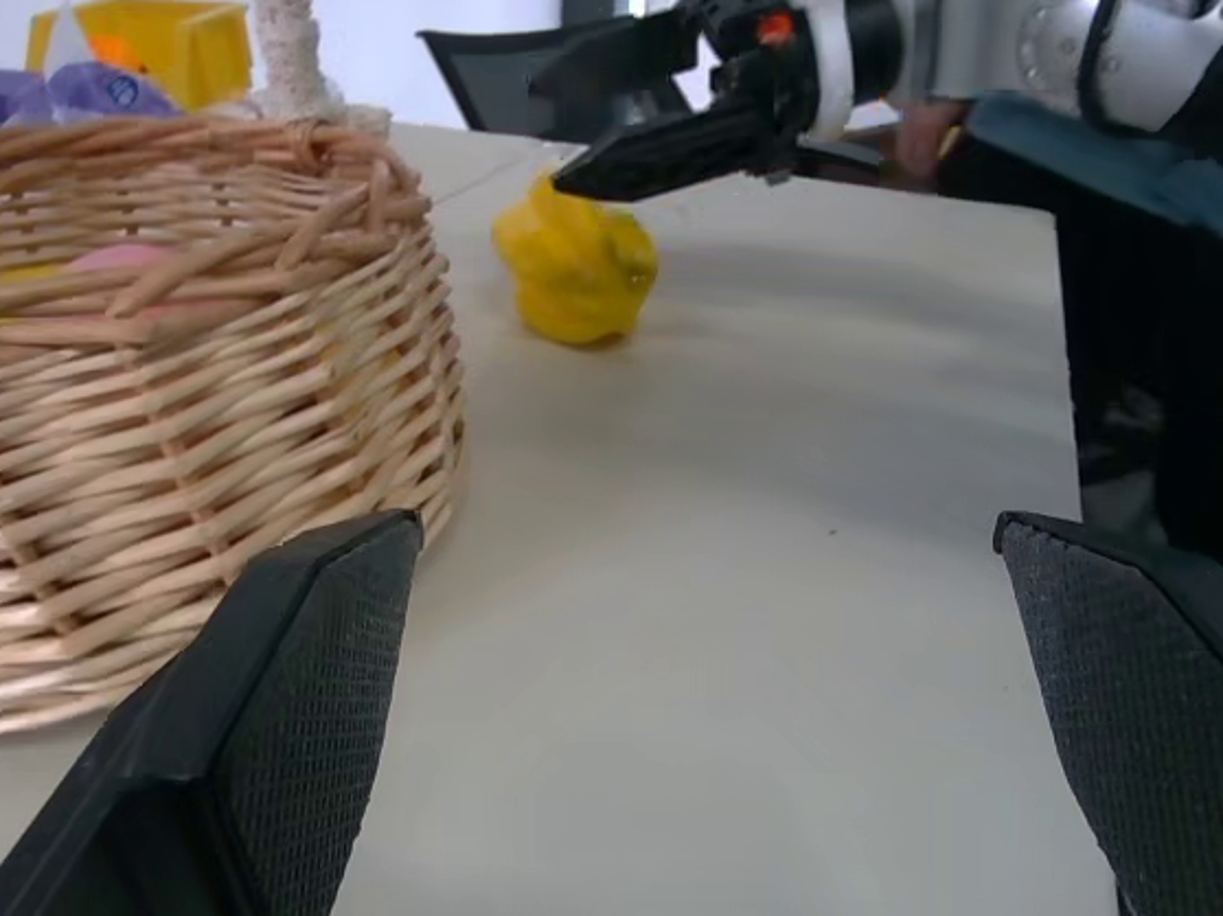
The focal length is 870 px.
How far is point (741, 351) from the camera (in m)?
0.40
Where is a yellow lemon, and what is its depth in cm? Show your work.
Location: (581, 261)
Edge pixels: (494, 231), (640, 301)
Size in pixels = √((640 − 494)² + (301 − 231)²) = 162 px
Real size ≈ 7.3 cm
Distance = focal length × real size / size in pixels = 870 × 7.3 / 162 = 39.2 cm
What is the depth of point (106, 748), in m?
0.06
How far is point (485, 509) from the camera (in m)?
0.29
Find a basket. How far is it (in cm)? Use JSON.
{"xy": [143, 426], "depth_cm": 17.5}
